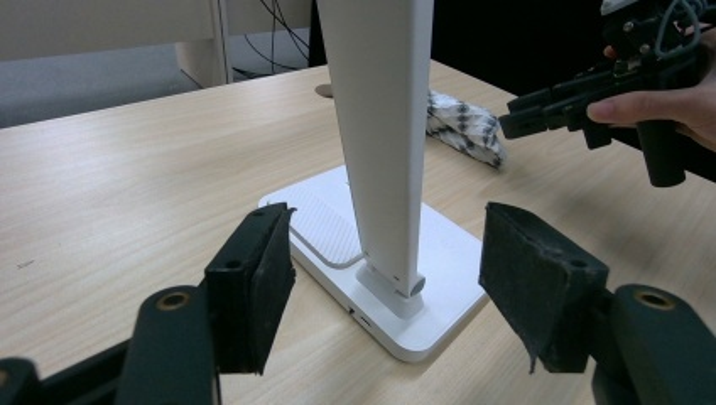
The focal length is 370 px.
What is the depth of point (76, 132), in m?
0.367
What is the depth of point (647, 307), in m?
0.060
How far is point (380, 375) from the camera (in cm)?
21.5
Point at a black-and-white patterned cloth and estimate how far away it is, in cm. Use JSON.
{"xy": [463, 124], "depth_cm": 39.6}
